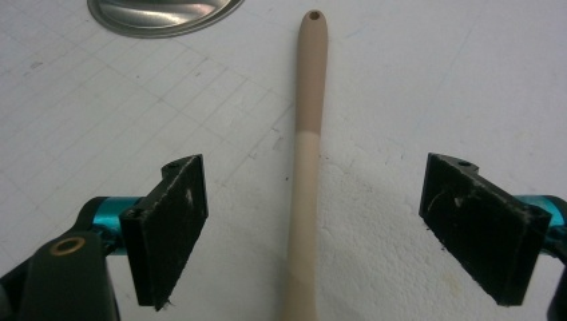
In camera coordinates, pixel (114, 83) has a depth of 20.7 centimeters.
Measured from the camera, pixel (550, 249) is 6.4 centimeters away.
Of the two, pixel (40, 88) and pixel (490, 264), the farther is pixel (40, 88).
The distance from pixel (221, 191) to pixel (252, 202) is 1.9 centimeters.
The camera sees pixel (221, 191) at a depth of 16.5 centimeters.
The distance from the camera to pixel (252, 202) is 16.2 centimeters.
